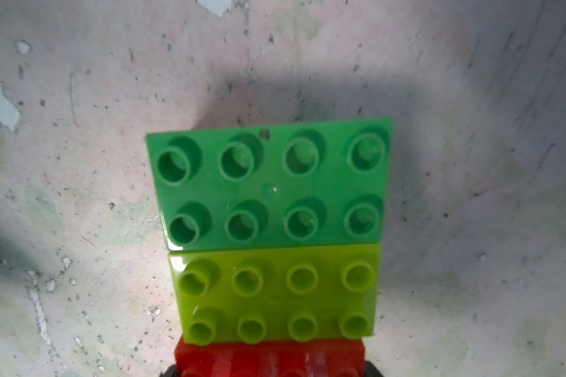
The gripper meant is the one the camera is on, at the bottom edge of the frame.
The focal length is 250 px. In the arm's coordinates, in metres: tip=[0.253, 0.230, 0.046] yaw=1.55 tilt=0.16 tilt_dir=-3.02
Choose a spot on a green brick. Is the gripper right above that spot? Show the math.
Green brick: at (284, 293)
Going straight down, the gripper lands at: (265, 372)
Gap right in the picture ≈ 0.005 m
Gap up in the picture ≈ 0.037 m
Picture right, in the arm's axes = (cos(yaw), sin(yaw)) = (cos(1.55), sin(1.55)) = (0.021, 1.000)
Picture up, in the arm's axes = (-sin(yaw), cos(yaw)) = (-1.000, 0.021)
Move = gap right × picture right + gap up × picture up = 0.005 × (0.021, 1.000) + 0.037 × (-1.000, 0.021) = (-0.037, 0.006) m
Goal = tip + move = (0.253, 0.230) + (-0.037, 0.006) = (0.216, 0.236) m
Distance to move = √((-0.037)² + 0.006²) = 0.037 m
Lined up (within 0.02 m)? 0.037 ≥ 0.02, so no
